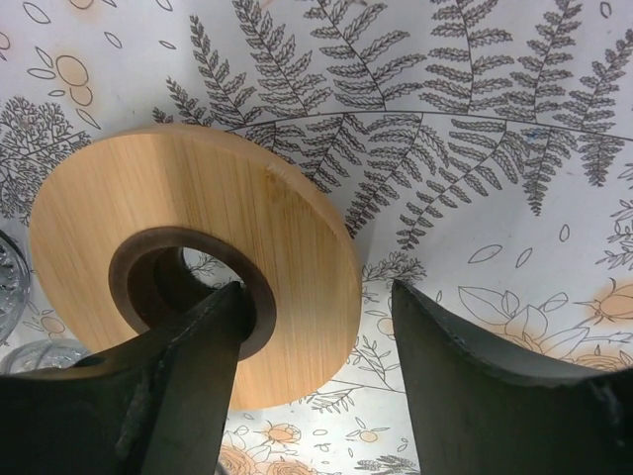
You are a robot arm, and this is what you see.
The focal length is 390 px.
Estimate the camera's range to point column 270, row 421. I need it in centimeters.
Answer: 20.8
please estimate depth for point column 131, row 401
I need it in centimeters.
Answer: 6.1
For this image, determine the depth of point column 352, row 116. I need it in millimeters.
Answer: 123
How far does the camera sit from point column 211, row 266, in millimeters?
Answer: 162
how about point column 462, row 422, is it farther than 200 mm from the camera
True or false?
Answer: false
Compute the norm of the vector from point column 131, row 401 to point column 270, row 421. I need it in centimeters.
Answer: 16.4
